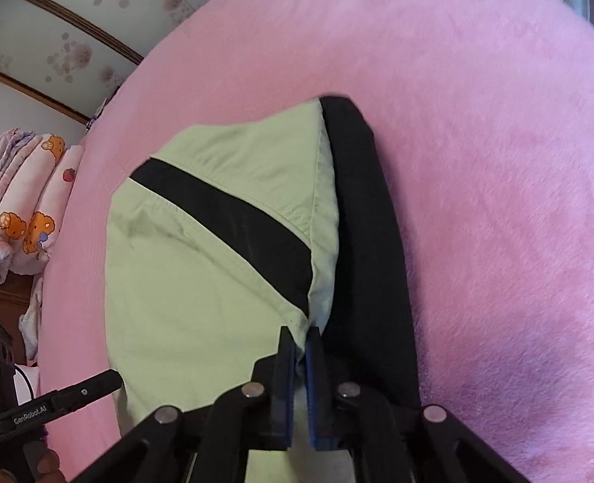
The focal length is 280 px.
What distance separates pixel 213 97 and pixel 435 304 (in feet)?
1.263

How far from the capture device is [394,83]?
196mm

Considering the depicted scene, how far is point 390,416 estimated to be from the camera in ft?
0.203

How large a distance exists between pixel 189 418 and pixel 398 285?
113mm

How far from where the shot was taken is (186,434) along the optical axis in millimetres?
59

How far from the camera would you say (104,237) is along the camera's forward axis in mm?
454

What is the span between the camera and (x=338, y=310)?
0.135 metres

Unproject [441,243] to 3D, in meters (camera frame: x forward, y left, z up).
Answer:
(0.147, -0.084, 0.000)

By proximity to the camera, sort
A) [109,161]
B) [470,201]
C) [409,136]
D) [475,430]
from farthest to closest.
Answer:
[109,161], [409,136], [470,201], [475,430]

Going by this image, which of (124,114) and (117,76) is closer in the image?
(124,114)

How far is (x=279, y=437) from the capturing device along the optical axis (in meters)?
0.061

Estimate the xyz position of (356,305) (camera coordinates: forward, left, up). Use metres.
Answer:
(0.134, -0.030, -0.031)

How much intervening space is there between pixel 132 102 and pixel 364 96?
0.843 m

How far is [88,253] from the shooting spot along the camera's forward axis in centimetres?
50.5

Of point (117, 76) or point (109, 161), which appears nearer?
point (109, 161)

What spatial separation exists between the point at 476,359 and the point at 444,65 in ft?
0.718

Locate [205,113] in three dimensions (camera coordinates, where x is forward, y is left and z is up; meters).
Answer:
(0.356, 0.130, 0.184)

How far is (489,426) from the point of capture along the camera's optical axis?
0.327ft

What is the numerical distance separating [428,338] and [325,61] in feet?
0.899

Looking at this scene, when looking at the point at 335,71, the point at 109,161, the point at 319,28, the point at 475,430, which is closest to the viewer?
the point at 475,430

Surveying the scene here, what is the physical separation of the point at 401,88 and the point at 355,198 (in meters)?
0.119

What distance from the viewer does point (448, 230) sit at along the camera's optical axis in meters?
0.147

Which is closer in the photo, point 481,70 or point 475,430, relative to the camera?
point 475,430
